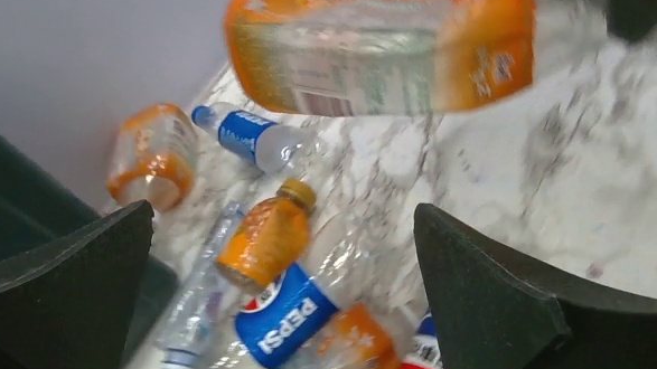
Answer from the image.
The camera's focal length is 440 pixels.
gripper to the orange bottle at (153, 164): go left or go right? Should be left.
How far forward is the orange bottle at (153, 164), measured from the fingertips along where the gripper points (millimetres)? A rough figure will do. 269 mm more.
